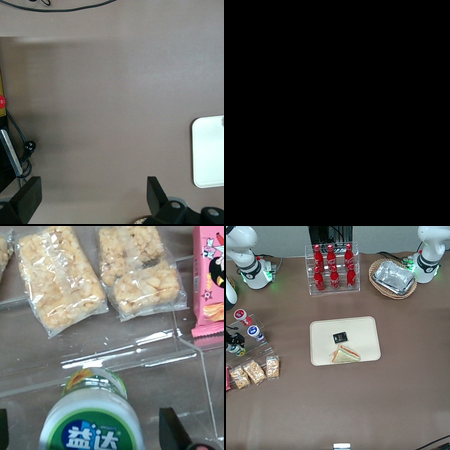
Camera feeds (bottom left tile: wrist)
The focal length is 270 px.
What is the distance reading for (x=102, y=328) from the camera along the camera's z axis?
0.992 feet

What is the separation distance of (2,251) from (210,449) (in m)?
0.266

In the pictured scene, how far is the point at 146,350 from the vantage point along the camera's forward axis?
30.3 cm

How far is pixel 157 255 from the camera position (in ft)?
0.865

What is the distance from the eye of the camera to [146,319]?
0.986 ft

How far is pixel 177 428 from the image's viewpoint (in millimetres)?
118

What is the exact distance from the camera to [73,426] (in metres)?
0.136

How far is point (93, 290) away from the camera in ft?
0.827

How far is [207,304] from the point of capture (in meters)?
0.243

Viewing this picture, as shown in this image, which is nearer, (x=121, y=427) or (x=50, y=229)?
(x=121, y=427)

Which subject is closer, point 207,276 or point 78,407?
point 78,407

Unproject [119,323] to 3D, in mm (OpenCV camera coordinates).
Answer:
(8, -17, 302)

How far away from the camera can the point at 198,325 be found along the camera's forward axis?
0.253 metres

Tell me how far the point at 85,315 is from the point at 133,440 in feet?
0.460

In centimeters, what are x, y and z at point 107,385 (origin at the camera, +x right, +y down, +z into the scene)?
(-0.3, 2.8, 16.4)

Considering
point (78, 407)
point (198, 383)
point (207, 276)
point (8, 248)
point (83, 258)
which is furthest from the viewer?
point (198, 383)

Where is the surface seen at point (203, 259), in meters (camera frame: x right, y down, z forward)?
(0.081, -0.069, 0.238)

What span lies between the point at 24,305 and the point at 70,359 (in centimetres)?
7.9

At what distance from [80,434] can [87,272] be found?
0.542 feet

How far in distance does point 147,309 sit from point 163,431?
137 mm

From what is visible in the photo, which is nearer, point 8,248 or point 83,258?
point 83,258

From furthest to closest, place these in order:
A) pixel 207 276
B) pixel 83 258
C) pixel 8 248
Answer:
pixel 8 248 > pixel 83 258 > pixel 207 276

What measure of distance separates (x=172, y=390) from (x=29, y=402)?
0.161 m
